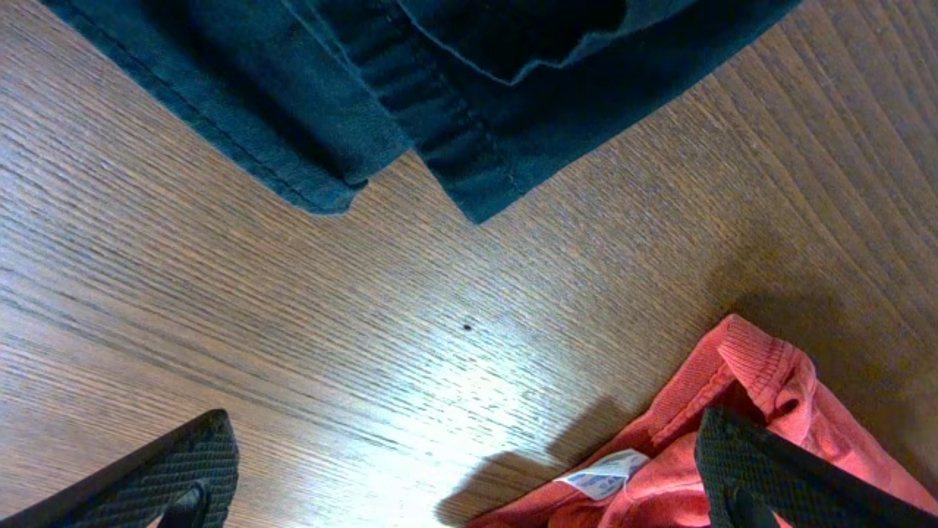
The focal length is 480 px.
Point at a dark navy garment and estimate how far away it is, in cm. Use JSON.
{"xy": [320, 85], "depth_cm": 9.0}
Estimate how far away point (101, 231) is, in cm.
12.8
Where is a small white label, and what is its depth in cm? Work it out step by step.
Location: (601, 478)
Edge pixels: (578, 489), (647, 457)
Size in pixels = sqrt((647 - 578)^2 + (489 - 457)^2) = 76 px
Physical size: about 3.4 cm
Depth = focal length * physical size / size in pixels = 480 * 3.4 / 76 = 21.5 cm
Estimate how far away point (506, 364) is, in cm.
17.4
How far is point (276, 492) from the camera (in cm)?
19.1
